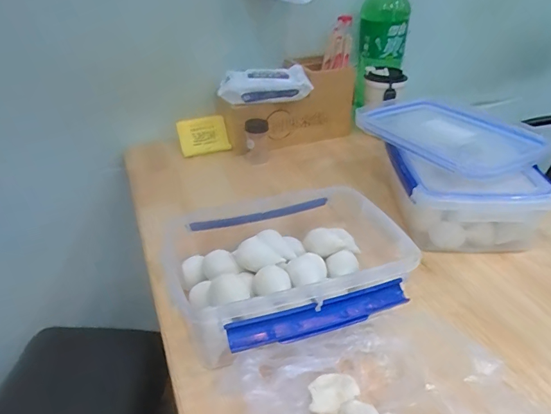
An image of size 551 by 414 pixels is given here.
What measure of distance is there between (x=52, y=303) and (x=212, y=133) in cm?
60.1

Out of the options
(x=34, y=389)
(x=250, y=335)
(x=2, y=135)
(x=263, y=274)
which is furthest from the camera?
(x=34, y=389)

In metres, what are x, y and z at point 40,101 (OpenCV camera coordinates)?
(-0.269, -0.120, 0.478)

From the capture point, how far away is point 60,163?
27.04 inches

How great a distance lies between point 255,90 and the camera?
0.786m

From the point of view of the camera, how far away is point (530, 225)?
1.741 feet

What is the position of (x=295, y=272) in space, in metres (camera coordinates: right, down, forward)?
(0.022, 0.072, 0.460)

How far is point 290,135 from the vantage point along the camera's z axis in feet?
2.768

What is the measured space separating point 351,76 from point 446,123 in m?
0.273

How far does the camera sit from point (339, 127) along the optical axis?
88.7 centimetres

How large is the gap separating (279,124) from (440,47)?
26.10 inches

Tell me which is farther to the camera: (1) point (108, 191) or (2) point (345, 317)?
(1) point (108, 191)

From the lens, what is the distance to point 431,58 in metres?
1.196

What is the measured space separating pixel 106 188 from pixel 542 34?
1.256m

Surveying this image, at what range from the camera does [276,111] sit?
2.616 feet

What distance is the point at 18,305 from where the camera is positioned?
3.264ft

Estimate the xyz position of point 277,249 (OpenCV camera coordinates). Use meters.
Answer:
(0.003, 0.051, 0.496)

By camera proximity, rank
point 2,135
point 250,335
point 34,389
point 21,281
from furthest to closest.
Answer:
point 21,281 > point 34,389 > point 2,135 > point 250,335

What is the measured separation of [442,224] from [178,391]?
38.8 centimetres

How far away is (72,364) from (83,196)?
1.016ft

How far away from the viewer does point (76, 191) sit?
77.8 centimetres

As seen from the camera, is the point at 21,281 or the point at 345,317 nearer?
the point at 345,317
